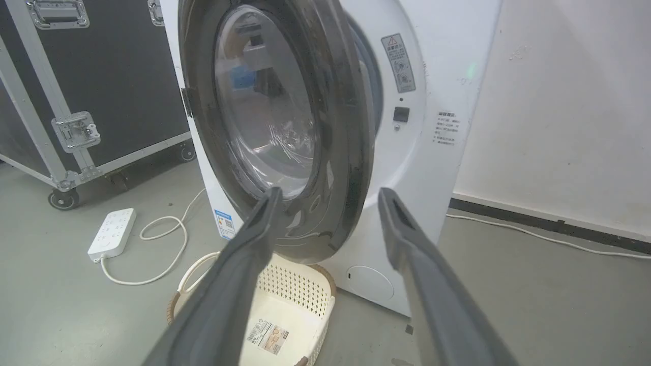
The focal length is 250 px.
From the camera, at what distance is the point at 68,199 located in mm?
1004

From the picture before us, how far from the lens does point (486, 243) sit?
2.641 ft

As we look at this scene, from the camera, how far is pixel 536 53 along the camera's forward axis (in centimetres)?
65.8

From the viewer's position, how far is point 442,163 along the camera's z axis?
1.232 ft

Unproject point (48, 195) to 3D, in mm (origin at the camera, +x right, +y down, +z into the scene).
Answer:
(-1154, 60, 983)

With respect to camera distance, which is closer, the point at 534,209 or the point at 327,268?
the point at 327,268

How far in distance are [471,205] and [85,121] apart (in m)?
1.475

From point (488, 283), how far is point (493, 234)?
23.8 centimetres

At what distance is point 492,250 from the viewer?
2.551ft

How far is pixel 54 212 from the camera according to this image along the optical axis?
1001mm

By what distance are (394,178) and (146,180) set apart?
1285 mm

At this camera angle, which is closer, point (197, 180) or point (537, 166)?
point (537, 166)

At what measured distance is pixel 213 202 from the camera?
0.731 m

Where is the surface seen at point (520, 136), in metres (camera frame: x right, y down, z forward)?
(0.615, -0.140, 0.759)

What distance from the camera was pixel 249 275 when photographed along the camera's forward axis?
74mm

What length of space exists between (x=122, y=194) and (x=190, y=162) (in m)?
0.370

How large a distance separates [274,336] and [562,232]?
975mm

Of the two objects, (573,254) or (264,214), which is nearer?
(264,214)

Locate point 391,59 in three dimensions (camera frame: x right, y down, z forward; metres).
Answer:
(0.099, -0.179, 0.362)

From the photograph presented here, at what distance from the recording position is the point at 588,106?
2.144 feet

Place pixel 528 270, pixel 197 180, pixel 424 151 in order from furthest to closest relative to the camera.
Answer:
1. pixel 197 180
2. pixel 528 270
3. pixel 424 151

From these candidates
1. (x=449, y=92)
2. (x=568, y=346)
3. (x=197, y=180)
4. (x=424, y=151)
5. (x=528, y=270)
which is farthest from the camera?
(x=197, y=180)

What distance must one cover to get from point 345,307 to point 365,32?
0.601 meters
